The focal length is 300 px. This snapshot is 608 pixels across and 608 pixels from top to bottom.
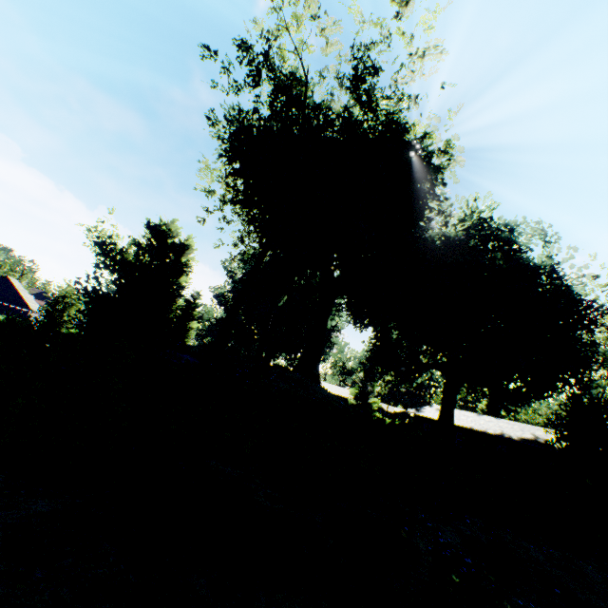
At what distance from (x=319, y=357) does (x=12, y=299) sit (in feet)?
190

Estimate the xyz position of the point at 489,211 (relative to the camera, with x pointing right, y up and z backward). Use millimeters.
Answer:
(16190, 8074, -26500)

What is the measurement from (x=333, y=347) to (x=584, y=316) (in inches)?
1495

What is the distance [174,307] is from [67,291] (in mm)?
29572

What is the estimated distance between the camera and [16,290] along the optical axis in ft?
176

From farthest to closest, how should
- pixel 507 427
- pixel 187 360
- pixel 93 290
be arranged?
pixel 507 427
pixel 93 290
pixel 187 360

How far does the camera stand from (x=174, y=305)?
5047cm

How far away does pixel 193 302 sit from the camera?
2357 inches

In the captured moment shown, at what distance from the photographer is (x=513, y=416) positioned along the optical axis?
74.1 metres

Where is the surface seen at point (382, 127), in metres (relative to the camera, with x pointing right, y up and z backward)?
(3.91, 8.79, -15.16)

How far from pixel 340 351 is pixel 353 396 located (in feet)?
65.7

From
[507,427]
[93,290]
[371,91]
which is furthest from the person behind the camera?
[507,427]

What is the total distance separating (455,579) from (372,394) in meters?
78.2

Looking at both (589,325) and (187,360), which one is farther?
(589,325)

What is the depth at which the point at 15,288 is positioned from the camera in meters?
53.7

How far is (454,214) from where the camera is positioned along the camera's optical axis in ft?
89.1

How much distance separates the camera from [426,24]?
584 inches

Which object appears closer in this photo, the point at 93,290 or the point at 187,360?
the point at 187,360

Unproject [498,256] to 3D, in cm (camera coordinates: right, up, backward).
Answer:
(1652, 400, -2584)

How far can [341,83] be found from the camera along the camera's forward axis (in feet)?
54.4

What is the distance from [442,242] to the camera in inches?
1028

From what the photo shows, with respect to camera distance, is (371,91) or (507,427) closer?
(371,91)

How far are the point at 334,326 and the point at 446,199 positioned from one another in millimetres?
36537
